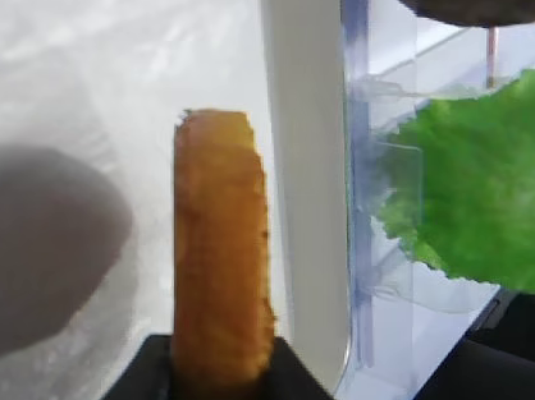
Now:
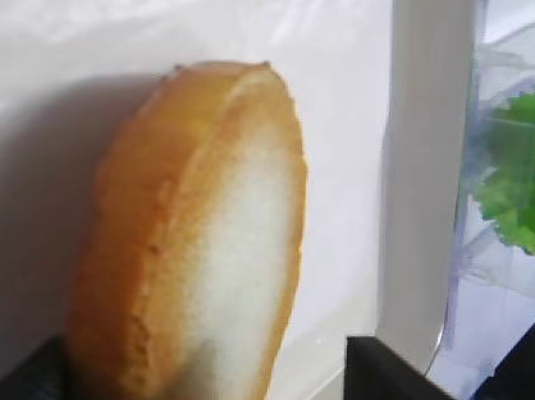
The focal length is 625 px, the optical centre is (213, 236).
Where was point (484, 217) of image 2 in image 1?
[389, 236]
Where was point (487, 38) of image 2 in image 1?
[372, 70]
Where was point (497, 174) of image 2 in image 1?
[395, 194]
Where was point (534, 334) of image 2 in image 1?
[460, 348]
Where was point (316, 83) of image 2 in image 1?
hidden
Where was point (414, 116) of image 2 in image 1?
[300, 143]
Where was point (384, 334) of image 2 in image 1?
[298, 351]
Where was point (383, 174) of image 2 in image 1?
[278, 198]
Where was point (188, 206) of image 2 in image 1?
moved
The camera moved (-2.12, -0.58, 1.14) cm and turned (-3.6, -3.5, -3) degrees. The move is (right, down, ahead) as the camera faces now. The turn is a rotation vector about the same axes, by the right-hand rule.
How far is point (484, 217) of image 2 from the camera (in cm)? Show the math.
Match in image 1: (389, 236)
Lens distortion: small
Without the rotation = (389, 236) rotated by (3.6, 3.5, 3) degrees = (432, 207)
Disparity in x = 432 - 484 = -52 px
Pixels from centre = 432 - 213 = 219 px
Depth = (focal length * move right - pixels from centre * move ahead) / disparity = (625 * (-2.12) - 219 * 1.14) / (-52) = (-1325 - 249.66) / (-52) = -1574.66 / (-52) = 30.3 cm
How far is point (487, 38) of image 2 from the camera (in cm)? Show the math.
Match in image 1: (372, 70)
Lens distortion: small
Without the rotation = (372, 70) rotated by (3.6, 3.5, 3) degrees = (427, 34)
Disparity in x = 427 - 487 = -60 px
Pixels from centre = 427 - 213 = 214 px
Depth = (focal length * move right - pixels from centre * move ahead) / disparity = (625 * (-2.12) - 214 * 1.14) / (-60) = (-1325 - 243.96) / (-60) = -1568.96 / (-60) = 26.1 cm
